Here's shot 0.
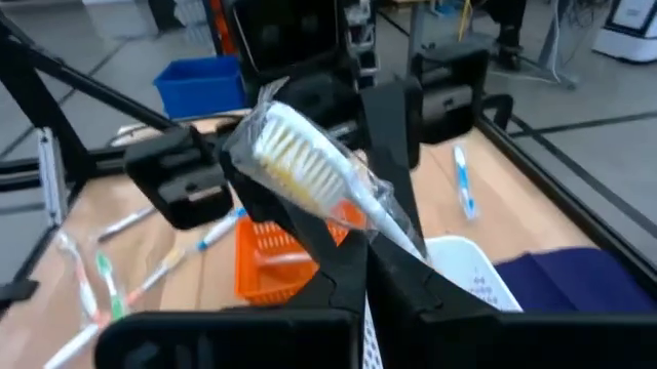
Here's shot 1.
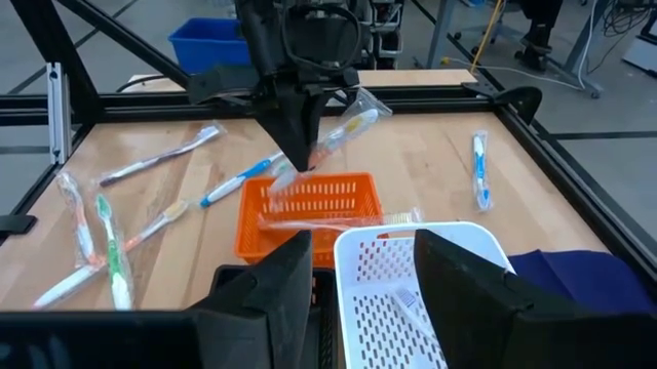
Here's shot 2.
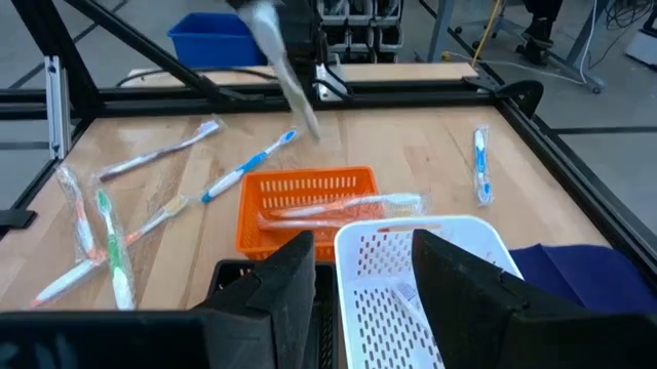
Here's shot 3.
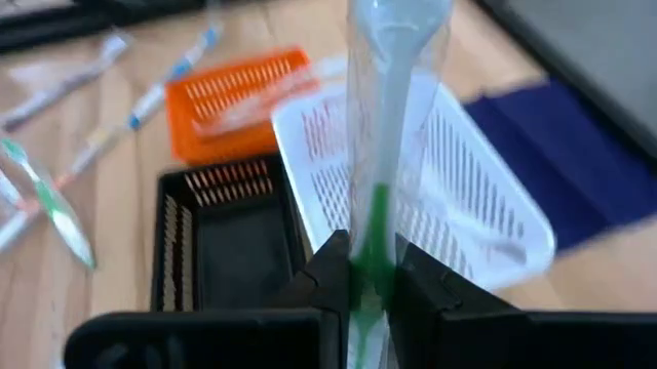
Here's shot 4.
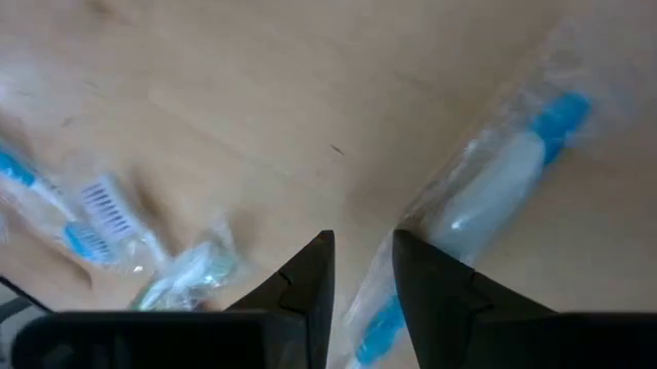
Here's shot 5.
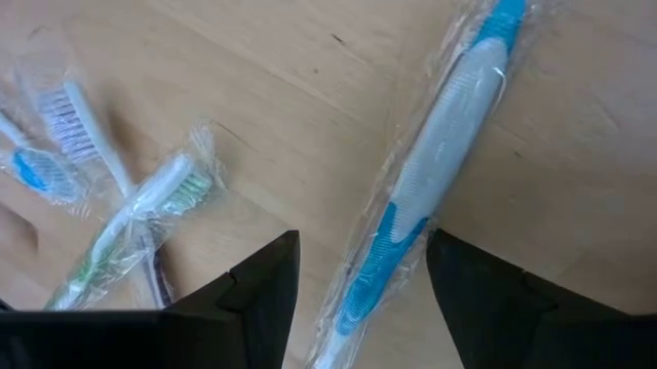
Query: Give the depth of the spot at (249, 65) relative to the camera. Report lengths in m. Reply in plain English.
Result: Seen from the camera, the spot at (249, 65) lies at a depth of 0.107 m.
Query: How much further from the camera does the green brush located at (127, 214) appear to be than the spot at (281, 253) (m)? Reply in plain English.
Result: In this image, the green brush located at (127, 214) is behind the spot at (281, 253) by roughly 0.052 m.
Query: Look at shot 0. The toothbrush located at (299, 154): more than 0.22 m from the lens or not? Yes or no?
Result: no
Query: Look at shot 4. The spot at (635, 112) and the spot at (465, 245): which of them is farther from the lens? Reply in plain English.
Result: Of the two, the spot at (635, 112) and the spot at (465, 245), the farther is the spot at (465, 245).
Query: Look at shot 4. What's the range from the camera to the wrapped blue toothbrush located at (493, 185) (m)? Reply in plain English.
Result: The estimated depth of the wrapped blue toothbrush located at (493, 185) from the camera is 0.089 m.
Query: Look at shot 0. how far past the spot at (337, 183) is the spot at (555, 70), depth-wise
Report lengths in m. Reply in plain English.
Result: From the viewpoint, the spot at (555, 70) is farther than the spot at (337, 183) by approximately 2.540 m.
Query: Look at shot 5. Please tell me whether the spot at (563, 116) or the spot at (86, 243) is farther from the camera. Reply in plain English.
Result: Depth comparison of the spot at (563, 116) and the spot at (86, 243): the farther is the spot at (86, 243).
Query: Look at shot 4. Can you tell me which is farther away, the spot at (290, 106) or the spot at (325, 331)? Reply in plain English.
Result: Comparing the spot at (325, 331) and the spot at (290, 106), the more distant object is the spot at (290, 106).
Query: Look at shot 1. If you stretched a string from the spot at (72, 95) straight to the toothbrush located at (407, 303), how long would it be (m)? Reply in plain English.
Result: Taking depth into account, the spot at (72, 95) and the toothbrush located at (407, 303) are 0.587 m apart.
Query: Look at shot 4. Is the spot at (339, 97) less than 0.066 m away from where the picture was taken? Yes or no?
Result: no
